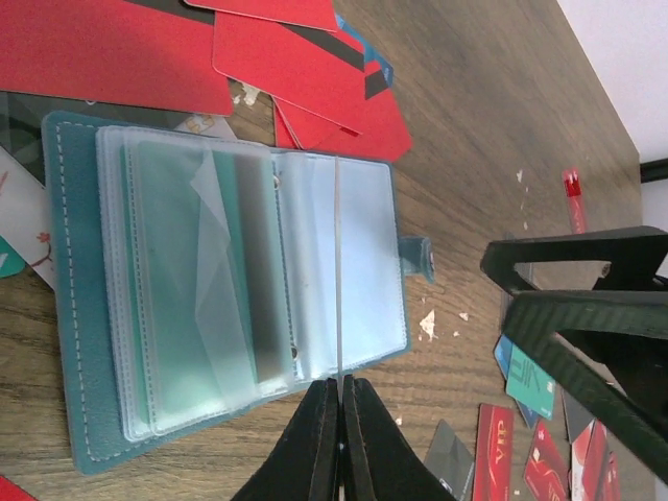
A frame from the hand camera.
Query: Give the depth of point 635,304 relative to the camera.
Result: About 0.115 meters from the camera.
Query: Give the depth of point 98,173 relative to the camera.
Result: About 0.122 meters from the camera.
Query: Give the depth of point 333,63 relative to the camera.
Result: About 0.206 meters from the camera.
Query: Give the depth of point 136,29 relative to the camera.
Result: About 0.141 meters from the camera.
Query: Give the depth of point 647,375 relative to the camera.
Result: About 0.166 meters from the camera.
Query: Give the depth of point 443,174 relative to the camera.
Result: About 0.274 meters from the camera.
